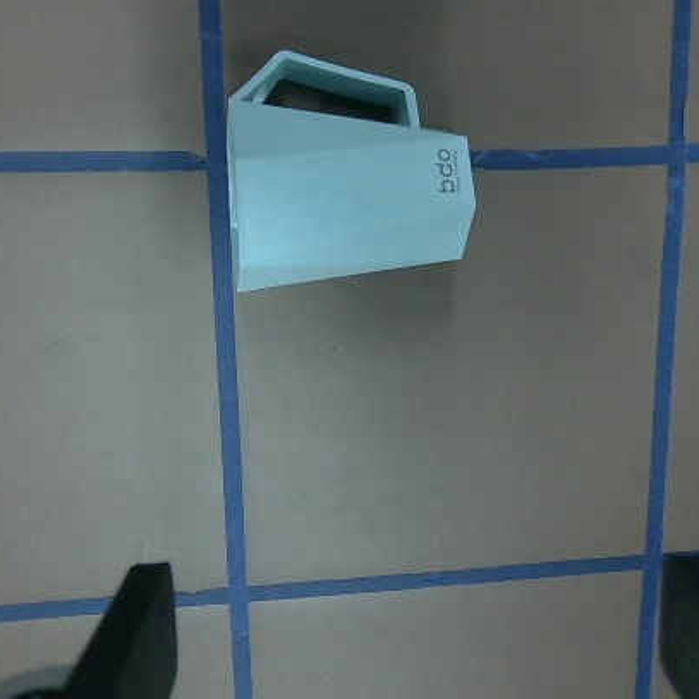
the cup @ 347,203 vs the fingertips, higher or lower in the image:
Higher.
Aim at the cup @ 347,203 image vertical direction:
Up.
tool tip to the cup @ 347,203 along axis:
18.6 cm.
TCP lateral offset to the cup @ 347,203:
Left by 1.6 cm.
